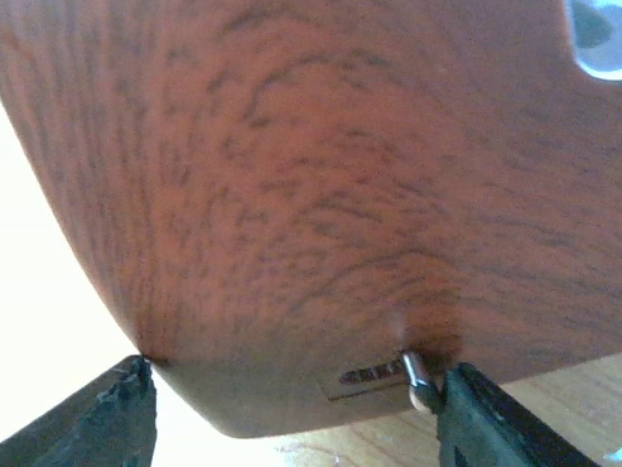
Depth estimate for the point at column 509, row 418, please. about 7 centimetres
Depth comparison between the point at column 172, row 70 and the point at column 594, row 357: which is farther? the point at column 594, row 357
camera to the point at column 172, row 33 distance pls about 5 centimetres
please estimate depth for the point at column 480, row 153 about 7 centimetres
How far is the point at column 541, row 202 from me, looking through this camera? about 7 centimetres
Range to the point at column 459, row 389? about 9 centimetres
